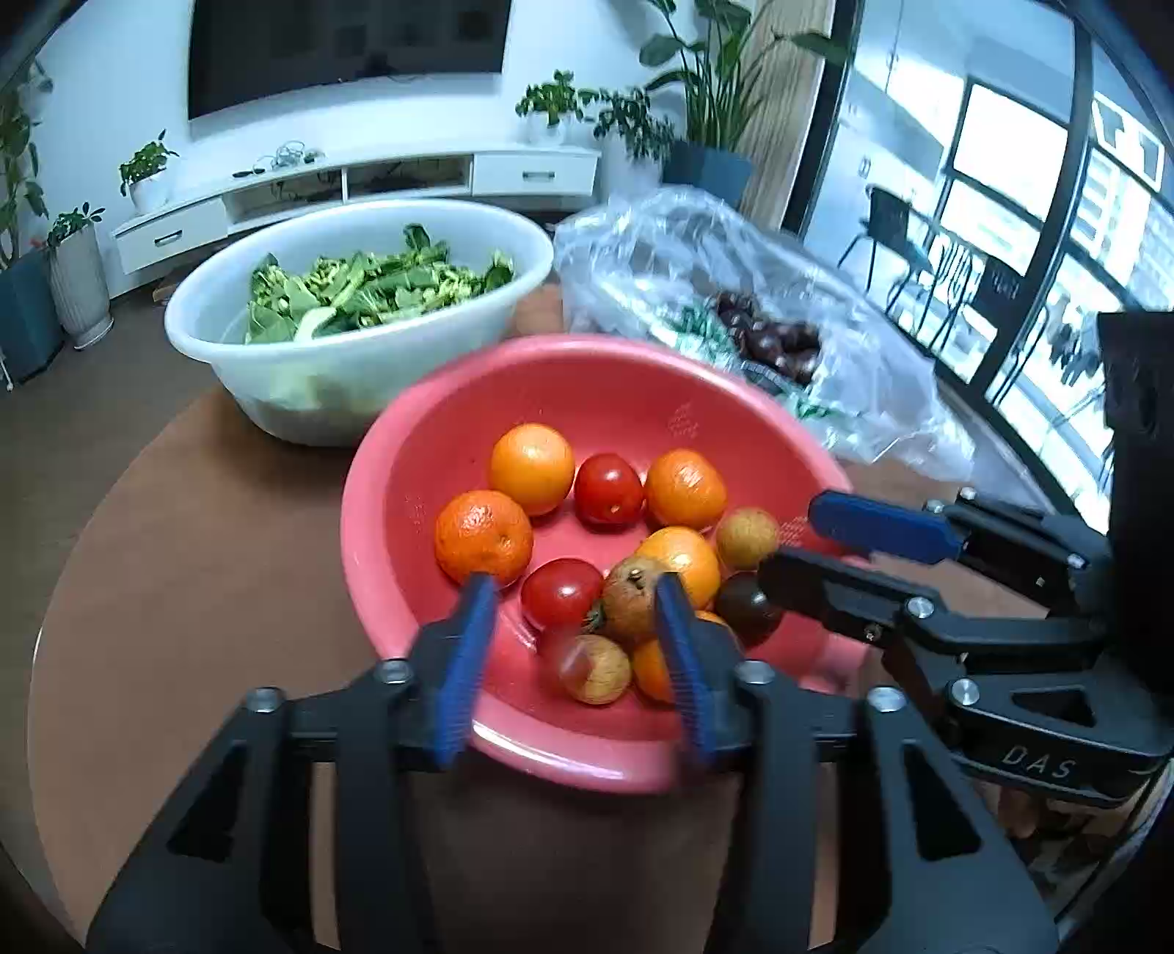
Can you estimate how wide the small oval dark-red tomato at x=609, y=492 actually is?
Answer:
1.2 inches
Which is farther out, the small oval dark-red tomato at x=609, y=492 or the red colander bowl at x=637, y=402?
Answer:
the red colander bowl
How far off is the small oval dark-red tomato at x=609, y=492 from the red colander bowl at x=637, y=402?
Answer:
2.2 inches
